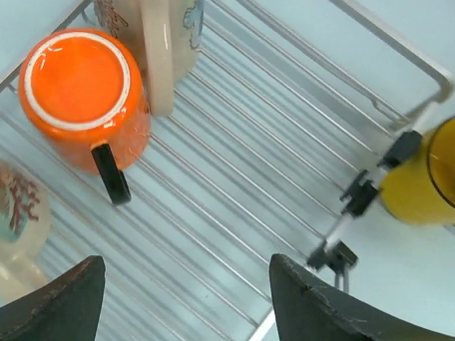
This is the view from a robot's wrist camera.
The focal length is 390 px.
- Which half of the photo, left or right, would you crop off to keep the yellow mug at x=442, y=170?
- left
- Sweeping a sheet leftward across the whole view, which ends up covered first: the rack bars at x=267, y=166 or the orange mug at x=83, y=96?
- the rack bars
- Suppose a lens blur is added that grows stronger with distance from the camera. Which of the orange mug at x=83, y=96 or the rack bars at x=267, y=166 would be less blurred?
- the orange mug
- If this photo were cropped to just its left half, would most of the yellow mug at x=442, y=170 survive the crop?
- no
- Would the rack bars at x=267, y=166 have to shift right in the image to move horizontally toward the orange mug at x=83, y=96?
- no
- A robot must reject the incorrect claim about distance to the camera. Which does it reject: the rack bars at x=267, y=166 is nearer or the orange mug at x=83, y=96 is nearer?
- the rack bars is nearer
